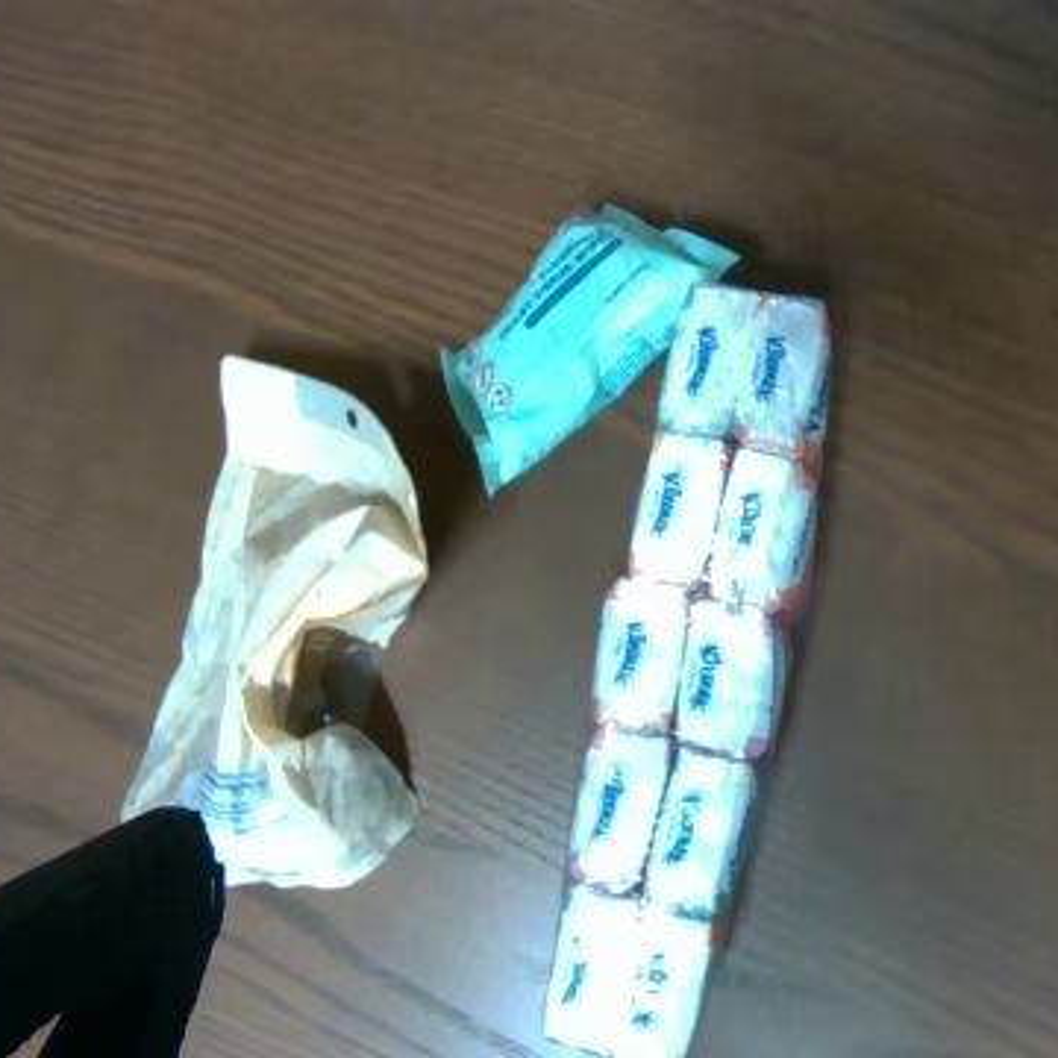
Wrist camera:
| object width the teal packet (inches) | 2 |
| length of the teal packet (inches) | 4 |
